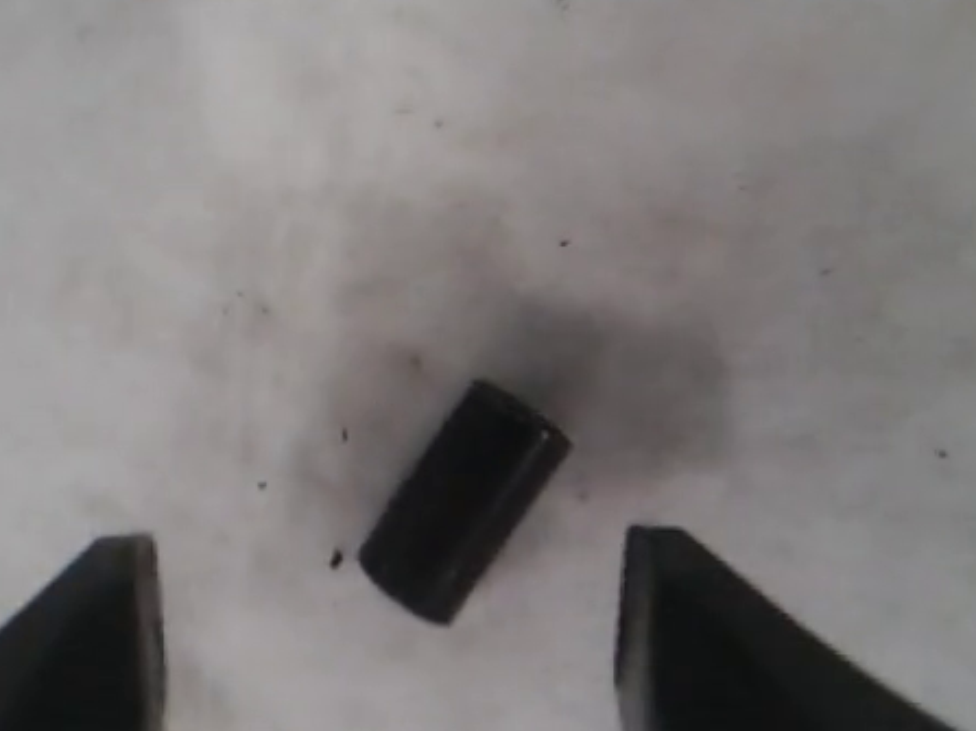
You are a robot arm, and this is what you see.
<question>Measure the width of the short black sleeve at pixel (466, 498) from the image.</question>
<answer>Probably around 0.7 inches.</answer>
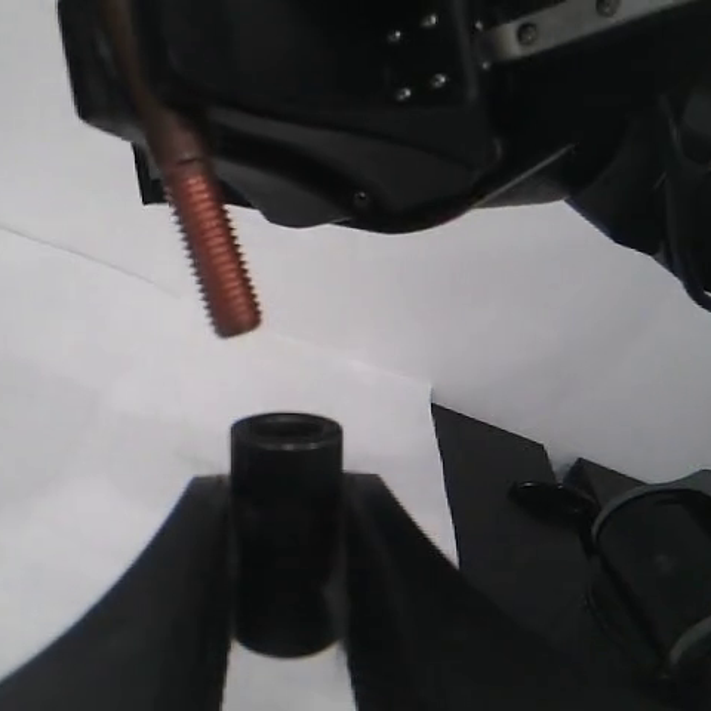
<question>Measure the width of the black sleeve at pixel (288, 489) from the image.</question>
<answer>Probably around 0.6 inches.</answer>
